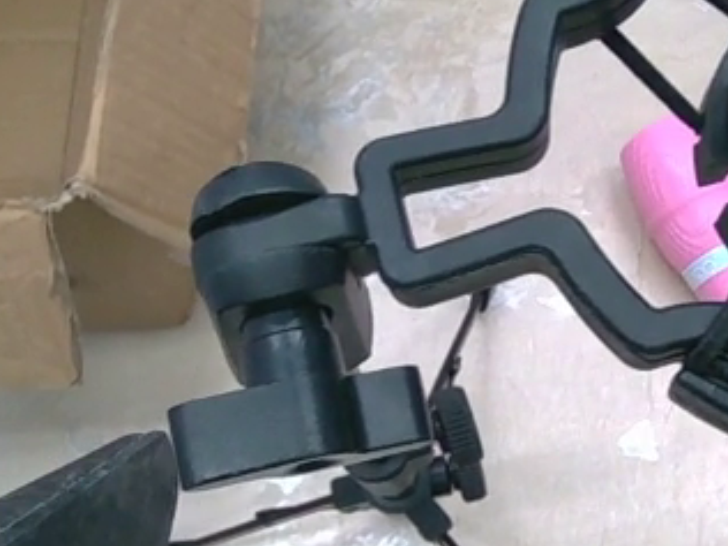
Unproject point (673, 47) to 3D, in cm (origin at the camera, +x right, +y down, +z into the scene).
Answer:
(14.8, -10.8, 46.1)

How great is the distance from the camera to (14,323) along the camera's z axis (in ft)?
1.09

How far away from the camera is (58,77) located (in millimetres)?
490

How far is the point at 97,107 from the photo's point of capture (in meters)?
0.33

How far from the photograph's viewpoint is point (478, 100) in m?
0.47

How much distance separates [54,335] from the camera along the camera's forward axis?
332 mm

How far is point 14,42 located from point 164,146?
19.0 cm

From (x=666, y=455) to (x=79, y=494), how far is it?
327mm

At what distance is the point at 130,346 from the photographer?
447mm

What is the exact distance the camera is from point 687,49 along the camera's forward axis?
460 millimetres

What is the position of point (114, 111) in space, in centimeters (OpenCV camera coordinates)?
(-7.8, -5.1, 33.3)

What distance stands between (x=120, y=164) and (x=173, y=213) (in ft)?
0.09

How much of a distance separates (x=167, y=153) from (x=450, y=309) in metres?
0.14

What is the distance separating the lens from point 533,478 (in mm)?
407

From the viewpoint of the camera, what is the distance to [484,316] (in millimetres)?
431

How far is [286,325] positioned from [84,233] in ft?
0.80

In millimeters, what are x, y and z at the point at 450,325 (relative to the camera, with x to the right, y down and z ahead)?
(38, 23, 431)
